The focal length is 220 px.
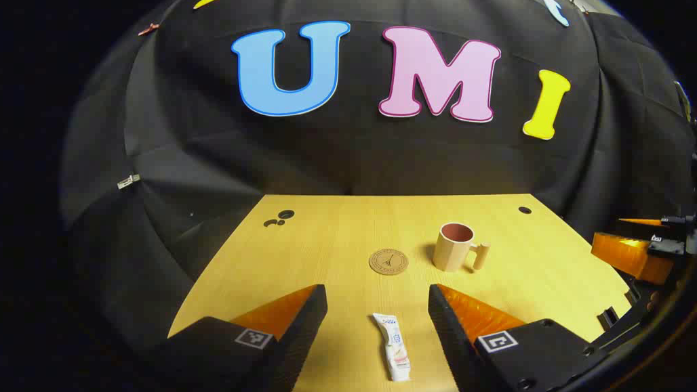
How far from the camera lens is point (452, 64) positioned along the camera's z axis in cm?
43.0

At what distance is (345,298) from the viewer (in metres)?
0.394

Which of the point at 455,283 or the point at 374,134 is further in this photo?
the point at 374,134

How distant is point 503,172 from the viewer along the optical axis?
63.8 cm

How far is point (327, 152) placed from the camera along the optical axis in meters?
0.647

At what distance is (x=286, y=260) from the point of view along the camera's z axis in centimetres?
49.5

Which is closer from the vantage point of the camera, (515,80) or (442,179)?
(515,80)

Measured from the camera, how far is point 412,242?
1.781 ft

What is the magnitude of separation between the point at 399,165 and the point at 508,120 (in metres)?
0.406

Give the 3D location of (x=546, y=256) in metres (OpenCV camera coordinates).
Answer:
(0.509, 0.192, 0.371)

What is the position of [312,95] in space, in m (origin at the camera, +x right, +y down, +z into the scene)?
(-0.105, -0.299, 0.511)

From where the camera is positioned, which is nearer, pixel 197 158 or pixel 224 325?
pixel 224 325

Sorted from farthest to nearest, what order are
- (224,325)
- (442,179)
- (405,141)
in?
(442,179)
(405,141)
(224,325)

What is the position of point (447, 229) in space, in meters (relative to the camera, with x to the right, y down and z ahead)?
(0.220, 0.087, 0.447)

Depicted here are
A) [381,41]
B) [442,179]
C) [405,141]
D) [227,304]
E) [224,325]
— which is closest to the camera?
[224,325]

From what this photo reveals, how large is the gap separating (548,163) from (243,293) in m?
1.103

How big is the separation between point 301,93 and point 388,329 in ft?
2.066

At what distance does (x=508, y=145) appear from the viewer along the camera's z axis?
0.565 metres

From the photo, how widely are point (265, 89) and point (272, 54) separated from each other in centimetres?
11.4

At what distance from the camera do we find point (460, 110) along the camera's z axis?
51.3 cm

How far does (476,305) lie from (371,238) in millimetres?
473

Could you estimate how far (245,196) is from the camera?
74.4 cm

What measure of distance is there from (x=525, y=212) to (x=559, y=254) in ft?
0.951
